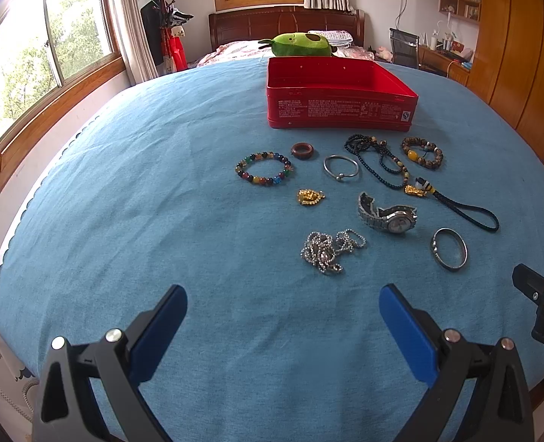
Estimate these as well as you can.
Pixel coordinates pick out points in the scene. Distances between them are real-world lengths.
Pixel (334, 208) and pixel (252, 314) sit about 5.5 inches from each other.
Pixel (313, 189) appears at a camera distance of 10.4 inches.
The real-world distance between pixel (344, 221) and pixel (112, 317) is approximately 10.4 inches.
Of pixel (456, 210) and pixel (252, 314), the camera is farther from pixel (456, 210).
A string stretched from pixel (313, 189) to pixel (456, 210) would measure 7.5 inches.
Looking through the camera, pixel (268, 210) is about 9.8 inches away.
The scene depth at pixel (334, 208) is 9.7 inches.
